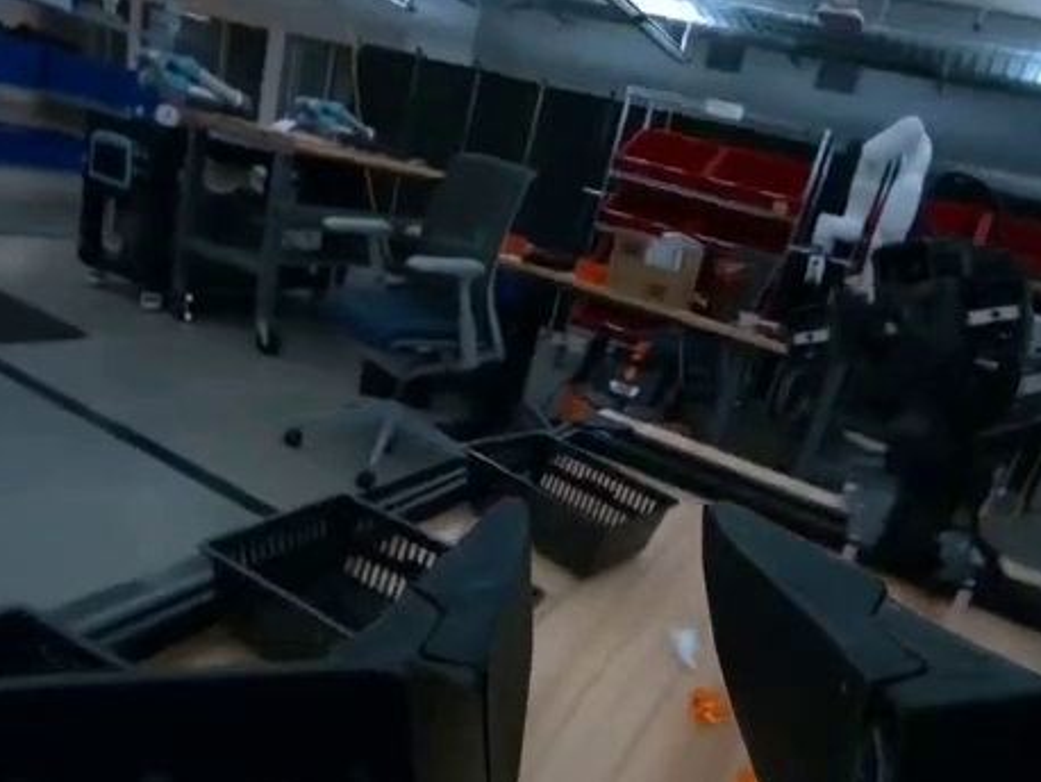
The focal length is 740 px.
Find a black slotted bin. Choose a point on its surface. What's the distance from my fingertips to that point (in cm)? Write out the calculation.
Where the fingertips would meet: at (645, 539), depth: about 11.0 cm
Black slotted bin: at (323, 564), depth: about 46.0 cm
Forward = object depth - fingertip depth = 46.0 - 11.0 = 35.0 cm
Right of the fingertips: about -16.9 cm
Down from the fingertips: about 7.7 cm
Total distance = sqrt(forward^2 + right^2 + down^2) = sqrt(35.0^2 + (-16.9)^2 + 7.7^2) = 39.6 cm
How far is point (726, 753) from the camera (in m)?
0.409
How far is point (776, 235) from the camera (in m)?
3.968
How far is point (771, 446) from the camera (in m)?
3.446
